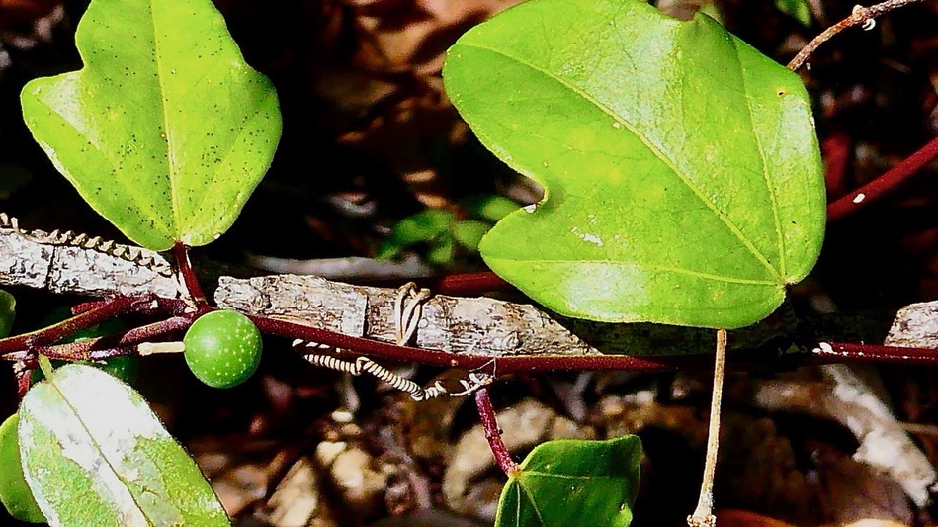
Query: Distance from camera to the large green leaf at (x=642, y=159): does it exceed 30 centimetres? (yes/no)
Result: No
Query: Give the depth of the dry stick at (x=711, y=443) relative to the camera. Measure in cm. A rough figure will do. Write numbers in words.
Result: Fifteen centimetres
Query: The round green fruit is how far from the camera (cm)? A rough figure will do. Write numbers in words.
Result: Fourteen centimetres
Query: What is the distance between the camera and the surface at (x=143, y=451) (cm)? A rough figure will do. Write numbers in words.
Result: Fourteen centimetres
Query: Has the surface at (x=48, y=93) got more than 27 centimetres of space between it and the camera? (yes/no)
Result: No
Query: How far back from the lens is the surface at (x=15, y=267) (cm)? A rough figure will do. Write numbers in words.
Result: Sixteen centimetres
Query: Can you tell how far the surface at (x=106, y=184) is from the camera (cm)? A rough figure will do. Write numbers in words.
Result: Fourteen centimetres
